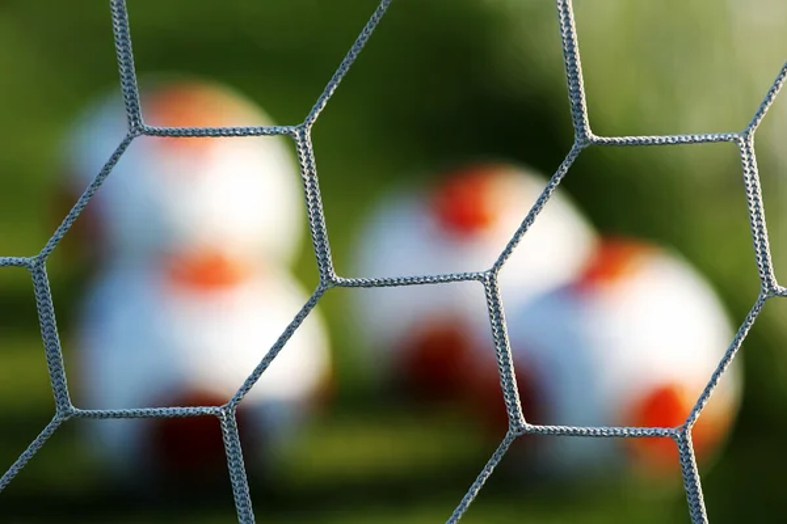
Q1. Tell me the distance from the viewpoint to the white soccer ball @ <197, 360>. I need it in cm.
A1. Approx. 155.5 centimetres

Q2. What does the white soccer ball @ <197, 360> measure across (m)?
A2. Approx. 0.220 metres

